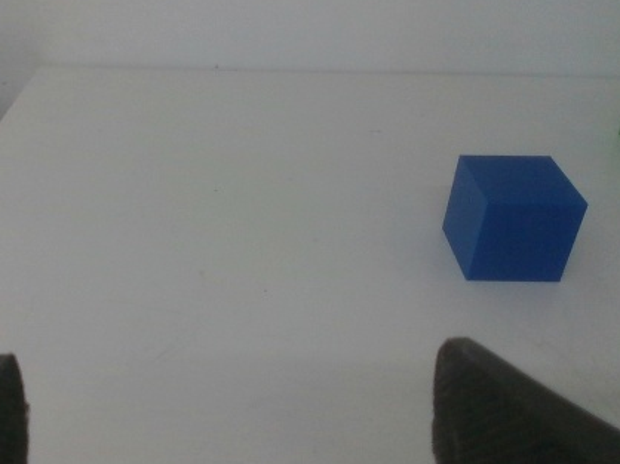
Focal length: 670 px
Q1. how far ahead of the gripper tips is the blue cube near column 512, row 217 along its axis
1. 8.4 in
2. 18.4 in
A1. 1

